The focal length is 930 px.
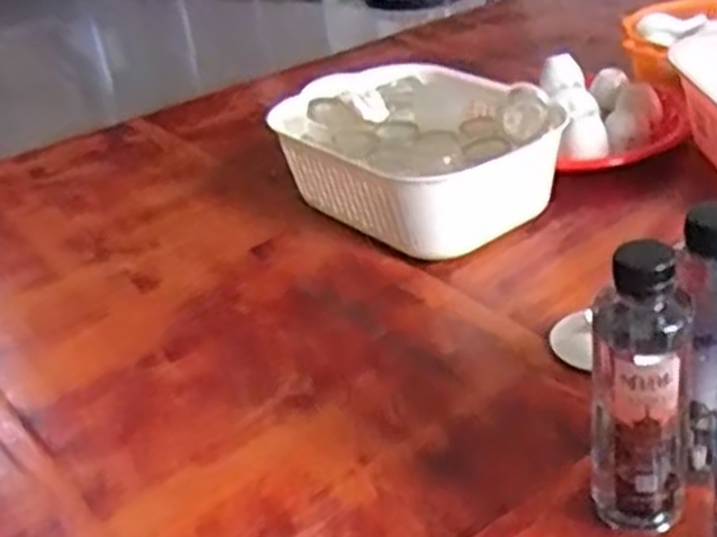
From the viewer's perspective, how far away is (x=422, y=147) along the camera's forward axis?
0.919 meters

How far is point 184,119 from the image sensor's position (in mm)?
1262

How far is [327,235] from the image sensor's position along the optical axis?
926 mm

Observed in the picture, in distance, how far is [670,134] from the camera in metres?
0.995

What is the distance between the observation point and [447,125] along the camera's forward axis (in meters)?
0.935

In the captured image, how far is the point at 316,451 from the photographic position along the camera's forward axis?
2.180ft

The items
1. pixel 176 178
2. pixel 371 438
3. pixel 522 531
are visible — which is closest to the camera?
pixel 522 531

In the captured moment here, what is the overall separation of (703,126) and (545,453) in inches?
18.72

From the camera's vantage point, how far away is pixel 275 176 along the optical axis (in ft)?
3.377

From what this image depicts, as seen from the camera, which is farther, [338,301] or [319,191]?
[319,191]

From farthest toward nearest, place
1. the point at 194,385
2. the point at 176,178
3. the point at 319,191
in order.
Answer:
the point at 176,178 > the point at 319,191 > the point at 194,385

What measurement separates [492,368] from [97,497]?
0.971 ft

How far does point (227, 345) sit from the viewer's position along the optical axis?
2.583 ft

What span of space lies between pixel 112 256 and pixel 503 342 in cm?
41.0

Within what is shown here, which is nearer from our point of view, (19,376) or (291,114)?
(19,376)

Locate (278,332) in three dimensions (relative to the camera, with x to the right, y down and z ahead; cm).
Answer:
(-6.7, 5.3, 79.0)

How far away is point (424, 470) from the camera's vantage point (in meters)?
0.629

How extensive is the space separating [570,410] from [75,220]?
23.15 inches

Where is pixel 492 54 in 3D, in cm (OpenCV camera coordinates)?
(20.7, -33.2, 142.1)

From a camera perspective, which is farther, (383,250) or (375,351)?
(383,250)

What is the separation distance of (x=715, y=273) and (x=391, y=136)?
1.637 feet

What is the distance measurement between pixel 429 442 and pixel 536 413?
80mm

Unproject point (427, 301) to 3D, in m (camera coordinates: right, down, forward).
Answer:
(0.061, 0.029, 0.813)
